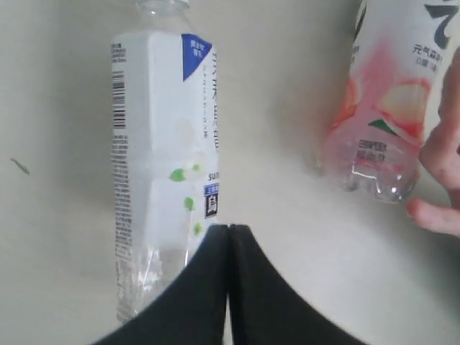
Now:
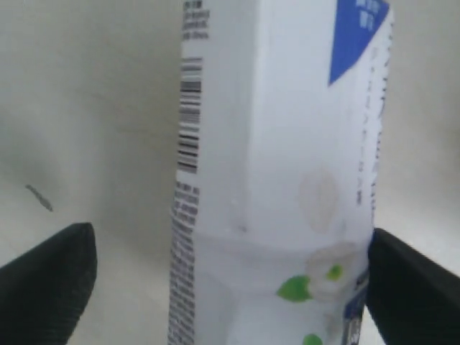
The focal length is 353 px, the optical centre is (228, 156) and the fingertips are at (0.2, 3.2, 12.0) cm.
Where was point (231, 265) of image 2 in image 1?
[146, 166]
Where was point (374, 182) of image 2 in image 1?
[215, 130]
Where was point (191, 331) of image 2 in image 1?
[128, 211]
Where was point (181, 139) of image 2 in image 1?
[115, 112]
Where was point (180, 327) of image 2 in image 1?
[122, 212]
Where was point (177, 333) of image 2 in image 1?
[121, 217]
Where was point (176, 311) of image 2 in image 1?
[119, 205]
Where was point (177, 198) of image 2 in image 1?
[115, 144]
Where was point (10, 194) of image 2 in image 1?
[0, 165]
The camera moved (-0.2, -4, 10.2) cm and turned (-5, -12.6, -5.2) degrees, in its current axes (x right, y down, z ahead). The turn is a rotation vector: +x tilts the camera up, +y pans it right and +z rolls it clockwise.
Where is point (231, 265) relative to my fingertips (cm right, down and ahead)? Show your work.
Match in image 1: (146, 166)
Lens distortion: small
Without the rotation = (146, 166) rotated by (5, 12.6, 5.2) degrees = (226, 131)
Disparity in y = 131 - 265 = -134 px
Pixels from centre = 131 - 156 = -25 px
Depth = (focal length · move down - pixels from centre · move ahead) / disparity = (353 · (-4) - (-25) · 10.2) / (-134) = (-1412 - (-255)) / (-134) = -1157 / (-134) = 8.6 cm
Right of the camera = (x - centre x) · depth / focal length = (231 - 228) · 8.6 / 353 = 0.1 cm
Down from the camera = (y - centre y) · depth / focal length = (265 - 156) · 8.6 / 353 = 2.7 cm
From the fingertips = (right, down, depth) - fingertips = (0.1, 2.7, 8.6) - (0.2, 3.2, 12.0) = (-0.1, -0.5, -3.4) cm
Is that point where the fingertips would close? maybe
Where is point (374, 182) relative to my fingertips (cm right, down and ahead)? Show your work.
Match in image 1: (215, 130)
Lens distortion: small
Without the rotation = (215, 130) rotated by (5, 12.6, 5.2) degrees = (298, 100)
Disparity in y = 100 - 182 = -82 px
Pixels from centre = 100 - 156 = -56 px
Depth = (focal length · move down - pixels from centre · move ahead) / disparity = (353 · (-4) - (-56) · 10.2) / (-82) = (-1412 - (-571.2)) / (-82) = -840.8 / (-82) = 10.3 cm
Right of the camera = (x - centre x) · depth / focal length = (374 - 228) · 10.3 / 353 = 4.3 cm
Down from the camera = (y - centre y) · depth / focal length = (182 - 156) · 10.3 / 353 = 0.8 cm
From the fingertips = (right, down, depth) - fingertips = (4.3, 0.8, 10.3) - (0.2, 3.2, 12.0) = (4.1, -2.4, -1.7) cm
Is that point where the fingertips would close? no
